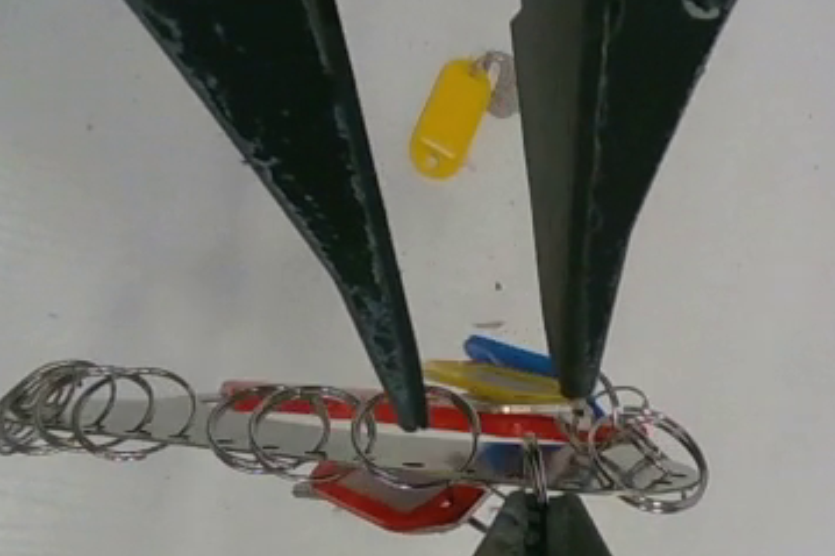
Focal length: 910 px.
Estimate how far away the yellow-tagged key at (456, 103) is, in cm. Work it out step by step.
Actual span ~ 4.8 cm
Edge pixels: (426, 176), (474, 63)
Apparent span = sqrt((474 - 426)**2 + (176 - 63)**2) = 123 px
Distance from the camera = focal length * actual span / apparent span = 910 * 4.8 / 123 = 35.5 cm
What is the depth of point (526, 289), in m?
0.39
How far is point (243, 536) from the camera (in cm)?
33.8
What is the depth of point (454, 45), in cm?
35.1
